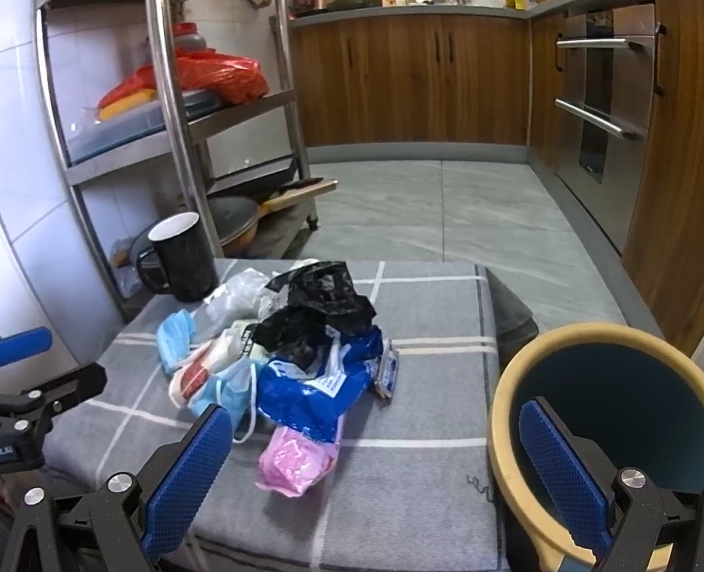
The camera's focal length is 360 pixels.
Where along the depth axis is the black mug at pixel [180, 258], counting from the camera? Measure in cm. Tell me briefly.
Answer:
Maybe 46.2 cm.
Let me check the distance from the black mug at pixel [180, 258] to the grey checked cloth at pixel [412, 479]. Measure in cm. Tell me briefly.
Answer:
Just about 40.4 cm.
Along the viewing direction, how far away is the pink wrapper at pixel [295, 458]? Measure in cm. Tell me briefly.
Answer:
About 23.6 cm.
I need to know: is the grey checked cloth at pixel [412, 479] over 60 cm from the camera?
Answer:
no
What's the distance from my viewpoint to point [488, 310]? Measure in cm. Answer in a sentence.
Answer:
It's 40.6 cm away.
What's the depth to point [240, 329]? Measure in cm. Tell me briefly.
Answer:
Maybe 41.4 cm.
